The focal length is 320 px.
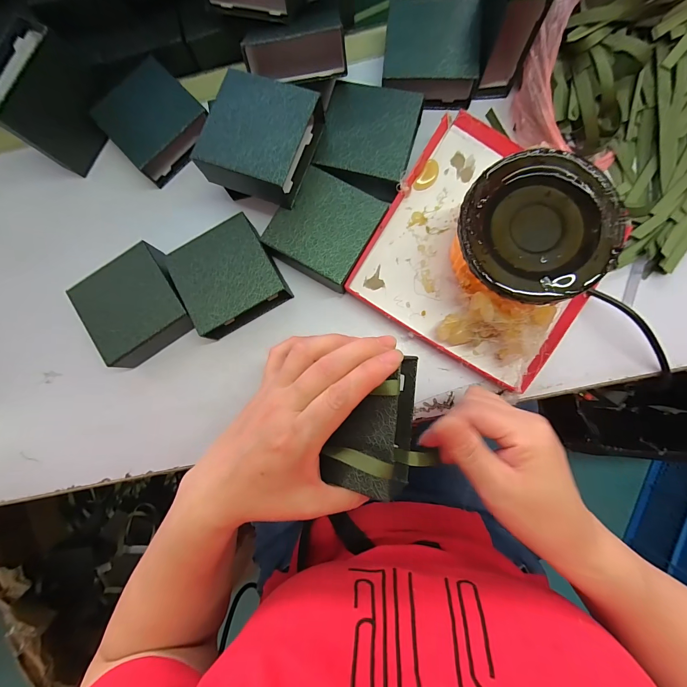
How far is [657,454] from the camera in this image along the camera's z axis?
0.555 m

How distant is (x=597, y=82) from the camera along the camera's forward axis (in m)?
0.292

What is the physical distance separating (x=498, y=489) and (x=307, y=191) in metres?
0.293

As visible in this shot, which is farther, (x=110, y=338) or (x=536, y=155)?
(x=110, y=338)

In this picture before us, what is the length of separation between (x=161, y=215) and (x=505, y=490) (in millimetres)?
436

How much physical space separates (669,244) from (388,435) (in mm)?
321

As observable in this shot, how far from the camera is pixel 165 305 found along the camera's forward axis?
0.994 ft

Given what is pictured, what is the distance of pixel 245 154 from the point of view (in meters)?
0.276

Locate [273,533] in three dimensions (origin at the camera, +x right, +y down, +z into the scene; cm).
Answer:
(-9.5, 25.7, 43.0)

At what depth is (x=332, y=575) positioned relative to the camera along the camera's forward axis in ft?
0.761

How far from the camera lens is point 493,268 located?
240 millimetres

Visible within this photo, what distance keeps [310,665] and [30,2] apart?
631mm

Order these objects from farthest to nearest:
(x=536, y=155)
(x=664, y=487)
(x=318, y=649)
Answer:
(x=664, y=487), (x=536, y=155), (x=318, y=649)

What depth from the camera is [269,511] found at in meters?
0.210

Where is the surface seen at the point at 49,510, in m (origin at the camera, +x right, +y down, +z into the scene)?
(-0.700, 0.397, 0.757)

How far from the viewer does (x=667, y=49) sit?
29.9 cm

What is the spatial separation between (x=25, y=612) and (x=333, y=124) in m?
0.991

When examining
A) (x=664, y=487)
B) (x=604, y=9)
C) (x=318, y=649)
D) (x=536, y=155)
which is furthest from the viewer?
(x=664, y=487)

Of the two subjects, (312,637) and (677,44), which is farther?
(677,44)

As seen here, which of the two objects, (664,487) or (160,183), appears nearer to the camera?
(160,183)

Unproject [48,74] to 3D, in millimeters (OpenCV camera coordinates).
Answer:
(-285, -260, 307)

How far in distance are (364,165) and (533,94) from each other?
0.562 feet

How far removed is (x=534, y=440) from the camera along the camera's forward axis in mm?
200
